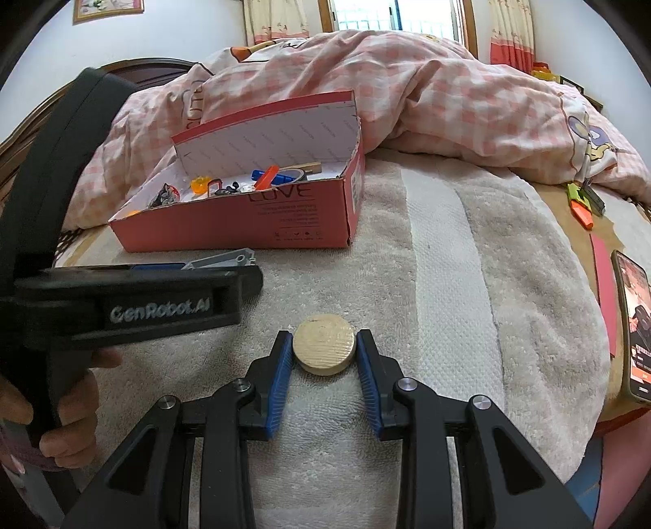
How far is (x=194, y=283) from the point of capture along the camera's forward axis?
72mm

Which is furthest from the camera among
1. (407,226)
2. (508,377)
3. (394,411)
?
(407,226)

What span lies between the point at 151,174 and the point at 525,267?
48.6 cm

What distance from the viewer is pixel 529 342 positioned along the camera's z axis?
10.0 centimetres

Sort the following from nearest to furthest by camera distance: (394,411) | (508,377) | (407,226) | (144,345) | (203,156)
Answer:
1. (394,411)
2. (508,377)
3. (144,345)
4. (407,226)
5. (203,156)

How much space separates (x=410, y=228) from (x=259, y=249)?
115mm

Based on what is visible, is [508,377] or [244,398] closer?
[244,398]

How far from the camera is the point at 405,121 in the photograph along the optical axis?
0.801ft

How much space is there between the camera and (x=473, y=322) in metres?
0.118

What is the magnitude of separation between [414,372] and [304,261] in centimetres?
10.2

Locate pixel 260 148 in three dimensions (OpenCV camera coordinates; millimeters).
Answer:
(-83, -159, 283)

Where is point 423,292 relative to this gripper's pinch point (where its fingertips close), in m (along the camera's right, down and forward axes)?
(0.055, -0.026, 0.007)

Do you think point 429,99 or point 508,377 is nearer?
point 508,377

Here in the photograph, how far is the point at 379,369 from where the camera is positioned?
0.285 ft

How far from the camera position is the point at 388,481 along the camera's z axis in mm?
72

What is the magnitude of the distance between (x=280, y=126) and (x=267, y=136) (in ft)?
0.073

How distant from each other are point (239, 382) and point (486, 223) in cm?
19.0

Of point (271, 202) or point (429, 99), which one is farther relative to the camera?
point (429, 99)

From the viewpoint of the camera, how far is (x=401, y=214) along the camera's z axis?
0.624 ft

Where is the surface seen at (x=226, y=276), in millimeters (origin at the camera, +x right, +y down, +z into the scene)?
(-35, 1, 83)

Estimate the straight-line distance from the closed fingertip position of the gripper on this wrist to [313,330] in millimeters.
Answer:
16

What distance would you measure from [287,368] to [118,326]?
0.070 m

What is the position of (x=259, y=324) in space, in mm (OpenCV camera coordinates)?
(-38, 29, 138)

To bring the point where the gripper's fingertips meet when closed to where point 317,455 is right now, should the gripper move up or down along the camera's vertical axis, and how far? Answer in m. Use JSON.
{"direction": "down", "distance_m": 0.040}

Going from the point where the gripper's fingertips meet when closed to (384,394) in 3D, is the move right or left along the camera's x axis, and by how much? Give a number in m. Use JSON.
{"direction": "right", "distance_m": 0.018}

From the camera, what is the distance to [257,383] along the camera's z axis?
0.261 feet

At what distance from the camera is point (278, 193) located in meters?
0.148
